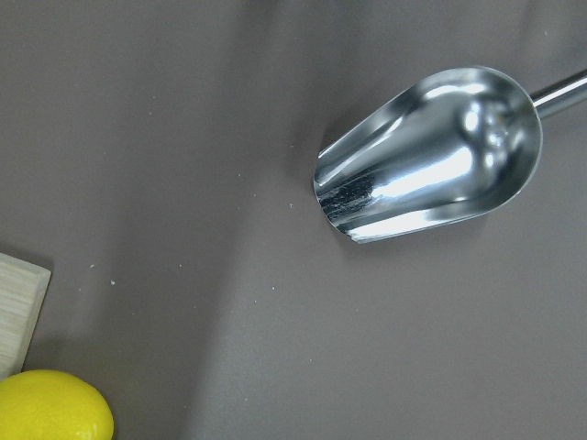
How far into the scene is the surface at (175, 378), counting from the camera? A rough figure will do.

32cm.

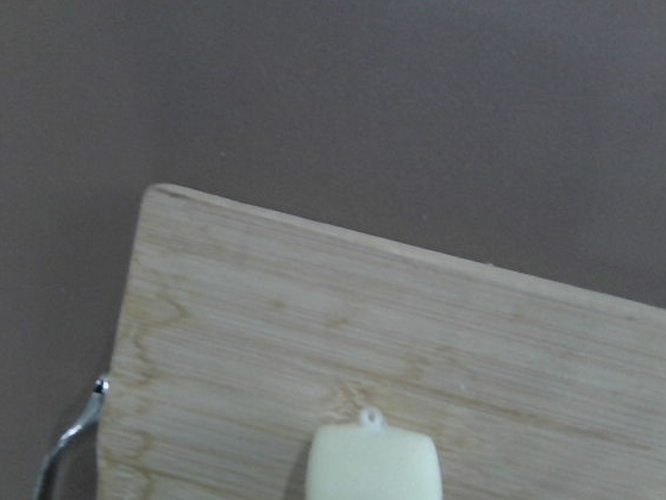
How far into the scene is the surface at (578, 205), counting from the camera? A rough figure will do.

17cm.

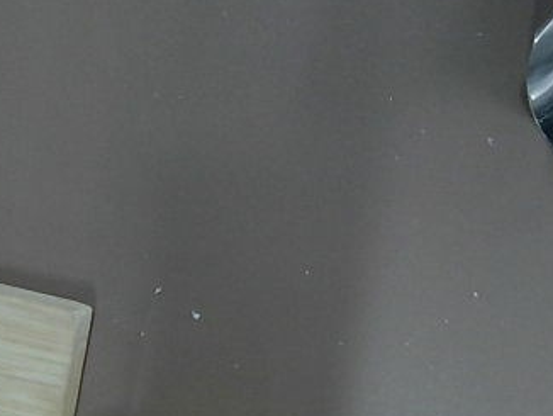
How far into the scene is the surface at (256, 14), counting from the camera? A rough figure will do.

33cm.

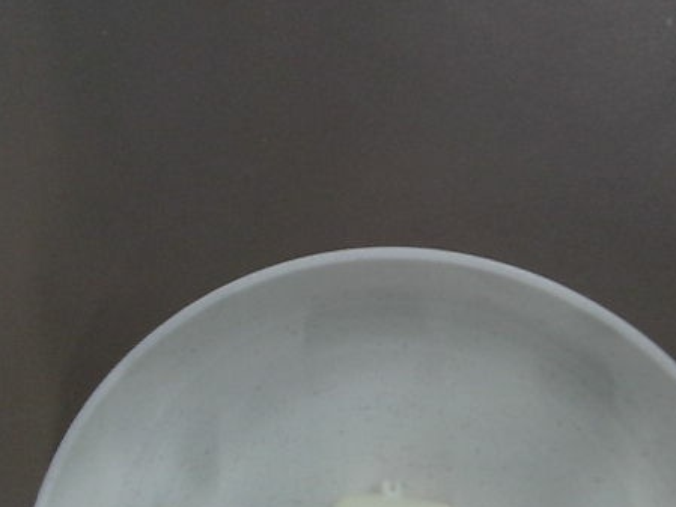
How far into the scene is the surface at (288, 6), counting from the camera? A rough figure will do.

21cm.

